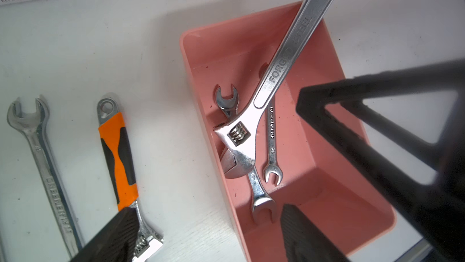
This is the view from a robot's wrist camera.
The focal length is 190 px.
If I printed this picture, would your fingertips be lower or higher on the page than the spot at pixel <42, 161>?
lower

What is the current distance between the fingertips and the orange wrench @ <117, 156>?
16 centimeters

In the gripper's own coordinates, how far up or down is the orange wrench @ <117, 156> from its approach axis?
6 centimeters down

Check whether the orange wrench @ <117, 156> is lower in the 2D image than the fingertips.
no

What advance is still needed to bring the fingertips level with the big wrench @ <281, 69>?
13 centimeters

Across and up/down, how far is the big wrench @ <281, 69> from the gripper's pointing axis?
7 centimeters to the right / 3 centimeters up

